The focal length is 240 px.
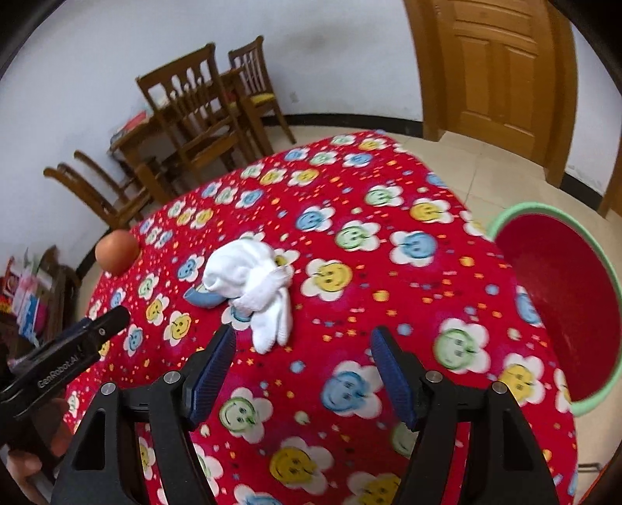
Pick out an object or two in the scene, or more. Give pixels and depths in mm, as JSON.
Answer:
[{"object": "tissue", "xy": [257, 288], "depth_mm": 159}]

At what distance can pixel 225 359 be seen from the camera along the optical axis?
0.312 feet

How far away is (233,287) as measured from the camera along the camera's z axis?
0.16m

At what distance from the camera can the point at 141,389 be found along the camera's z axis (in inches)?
2.57

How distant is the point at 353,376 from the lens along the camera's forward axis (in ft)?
0.44

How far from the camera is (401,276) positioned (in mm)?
166

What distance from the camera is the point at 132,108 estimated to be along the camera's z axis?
4.073 ft

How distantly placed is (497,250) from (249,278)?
19.7cm

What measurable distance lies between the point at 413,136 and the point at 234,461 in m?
1.77

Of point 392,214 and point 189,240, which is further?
point 189,240

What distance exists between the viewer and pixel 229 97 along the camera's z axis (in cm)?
109.0

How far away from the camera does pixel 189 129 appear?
908 millimetres

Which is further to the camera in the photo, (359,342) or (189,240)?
(189,240)

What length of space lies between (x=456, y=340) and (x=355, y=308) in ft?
0.24

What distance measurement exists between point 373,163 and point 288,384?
25.5cm

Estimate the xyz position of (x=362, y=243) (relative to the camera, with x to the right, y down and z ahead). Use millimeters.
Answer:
(46, -18, 194)

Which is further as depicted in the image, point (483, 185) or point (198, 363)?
point (483, 185)

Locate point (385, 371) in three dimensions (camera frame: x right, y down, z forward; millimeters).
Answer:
(33, 44, 90)
